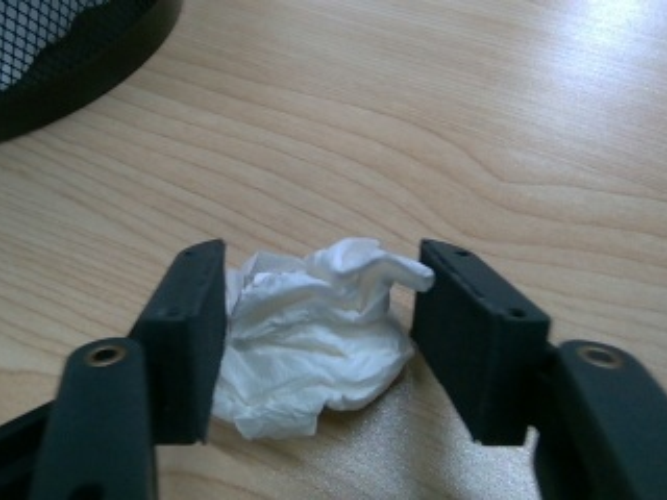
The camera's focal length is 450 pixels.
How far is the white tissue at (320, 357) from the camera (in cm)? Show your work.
Physical size ≈ 3.8 cm
Edge pixels: (313, 432), (333, 244)
Size in pixels = √((333 - 313)² + (432 - 244)²) = 189 px
Distance = focal length × physical size / size in pixels = 450 × 3.8 / 189 = 9.0 cm
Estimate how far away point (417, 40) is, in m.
0.181
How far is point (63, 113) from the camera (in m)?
0.168
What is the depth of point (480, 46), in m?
0.176
